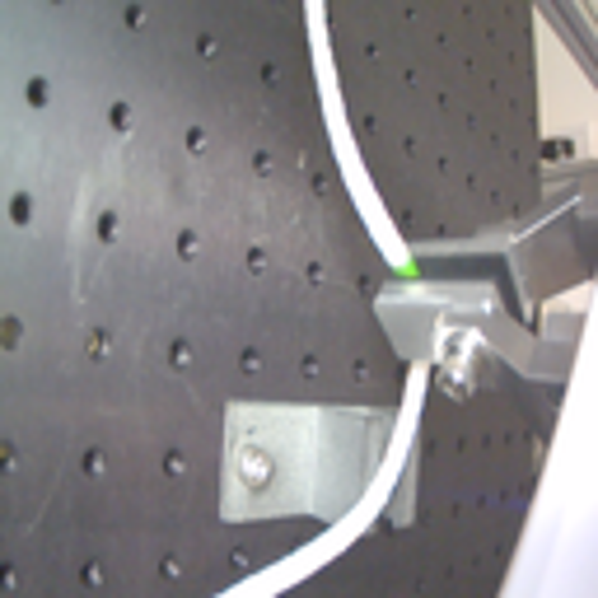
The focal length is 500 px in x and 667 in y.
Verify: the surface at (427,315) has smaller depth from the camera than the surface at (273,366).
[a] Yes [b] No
[a] Yes
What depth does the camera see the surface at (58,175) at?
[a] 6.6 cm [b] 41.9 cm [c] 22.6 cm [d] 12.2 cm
[d] 12.2 cm
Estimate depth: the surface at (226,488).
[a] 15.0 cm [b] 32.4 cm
[a] 15.0 cm
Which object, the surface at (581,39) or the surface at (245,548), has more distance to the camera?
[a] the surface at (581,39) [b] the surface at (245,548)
[a] the surface at (581,39)
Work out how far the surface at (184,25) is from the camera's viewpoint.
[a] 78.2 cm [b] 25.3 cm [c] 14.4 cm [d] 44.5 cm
[c] 14.4 cm
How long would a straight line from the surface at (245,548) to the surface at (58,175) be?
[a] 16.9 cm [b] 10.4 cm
[b] 10.4 cm
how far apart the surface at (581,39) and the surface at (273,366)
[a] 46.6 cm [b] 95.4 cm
[a] 46.6 cm
